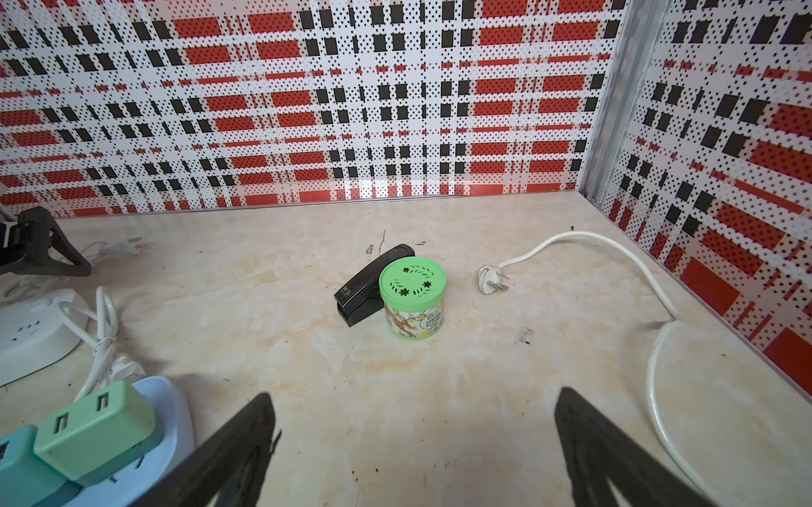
### Which way — left or right — should the gripper slide to avoid the teal plug at (x=105, y=430)?
a. right
b. left
a.

### If the robot moves its gripper to the left, does the gripper head toward the black stapler at (x=359, y=300)?
a. Yes
b. No
a.

### In this wrist-camera shot, is the teal plug at (x=105, y=430) to the right or the left of the green-lidded jar at (x=412, y=279)?
a. left
b. right
a.

### What vertical direction in the picture is the black stapler at (x=359, y=300) from the teal plug at (x=105, y=430), up or down?
a. down
b. up
b.

### To get to the teal plug at (x=105, y=430), does the green-lidded jar at (x=412, y=279) need to travel up or down in the frame?
a. down
b. up
a.

### Depth from the camera, the black stapler at (x=359, y=300) as reference: is the teal plug at (x=105, y=430) farther or closer?
a. closer
b. farther
a.

